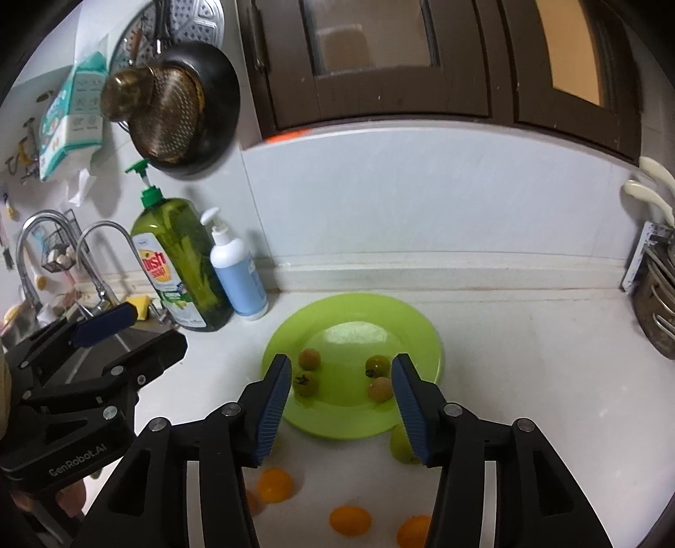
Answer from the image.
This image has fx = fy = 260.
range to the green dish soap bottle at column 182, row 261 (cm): 31.5
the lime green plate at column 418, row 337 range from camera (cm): 31.4
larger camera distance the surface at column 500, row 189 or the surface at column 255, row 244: surface at column 255, row 244
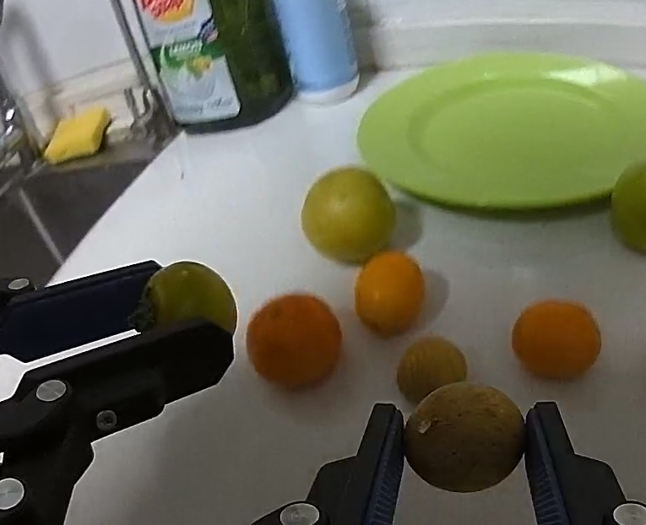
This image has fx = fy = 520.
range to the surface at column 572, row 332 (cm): 18.0
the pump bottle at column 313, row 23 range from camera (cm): 40.2
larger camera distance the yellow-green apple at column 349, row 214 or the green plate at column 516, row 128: green plate
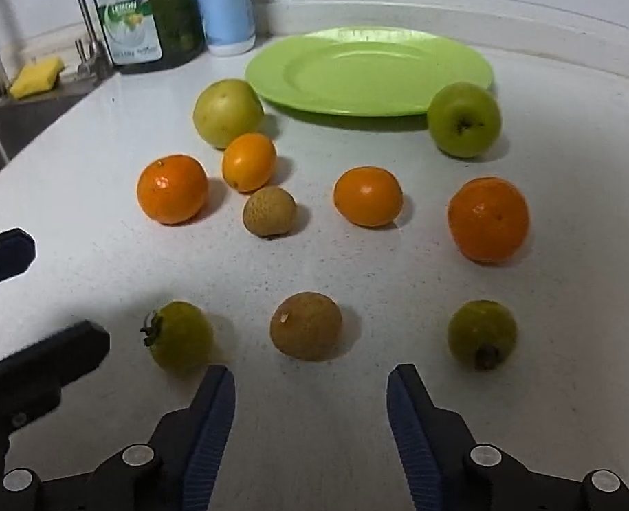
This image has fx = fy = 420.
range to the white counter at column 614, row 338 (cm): 16.2
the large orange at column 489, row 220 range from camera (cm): 18.1
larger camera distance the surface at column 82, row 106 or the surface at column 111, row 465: surface at column 82, row 106
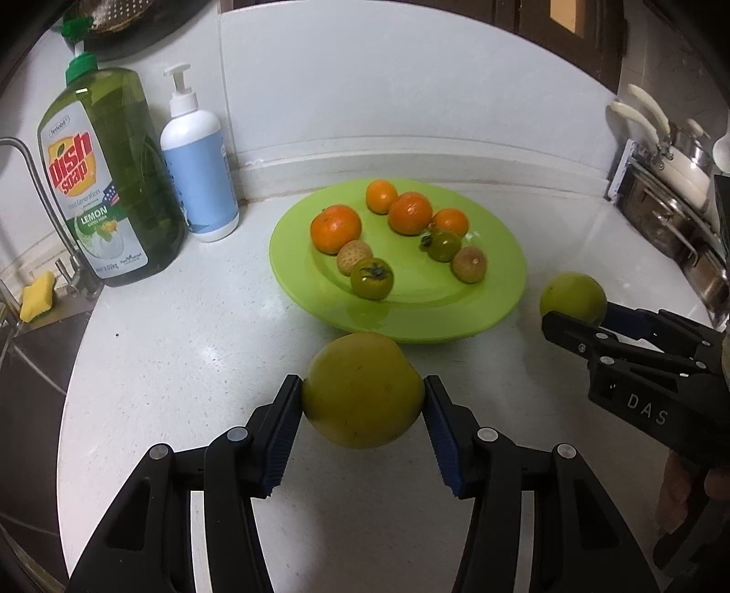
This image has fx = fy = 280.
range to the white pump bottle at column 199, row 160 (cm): 18.7
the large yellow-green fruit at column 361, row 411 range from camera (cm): 9.4
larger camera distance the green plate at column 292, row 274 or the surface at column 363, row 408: green plate at column 292, row 274
